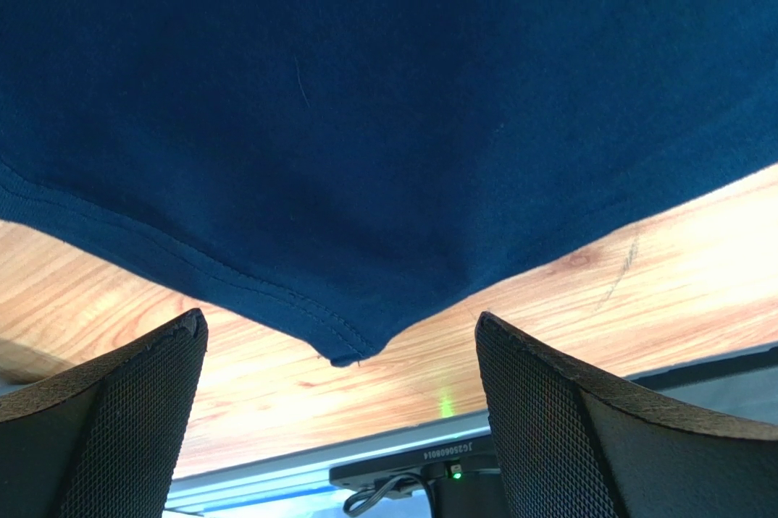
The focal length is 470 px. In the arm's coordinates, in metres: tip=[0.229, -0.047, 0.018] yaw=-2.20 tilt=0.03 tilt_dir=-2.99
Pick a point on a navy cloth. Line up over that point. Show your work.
Navy cloth: pixel (327, 158)
Going straight down, the gripper lands at: (339, 288)
Offset right in the image ≈ -0.003 m
Offset up in the image ≈ 0.056 m
Image right, in the arm's axes = (cos(yaw), sin(yaw)) = (cos(-2.20), sin(-2.20)) = (-0.589, -0.808)
Image up, in the arm's axes = (-sin(yaw), cos(yaw)) = (0.808, -0.589)
Move = offset right × image right + offset up × image up = -0.003 × (-0.589, -0.808) + 0.056 × (0.808, -0.589) = (0.047, -0.031) m
Goal = tip + move = (0.229, -0.047) + (0.047, -0.031) = (0.276, -0.078) m
Length of the move = √(0.047² + (-0.031)²) = 0.056 m
Lined up before the move (within 0.02 m)? 0.056 ≥ 0.02, so no
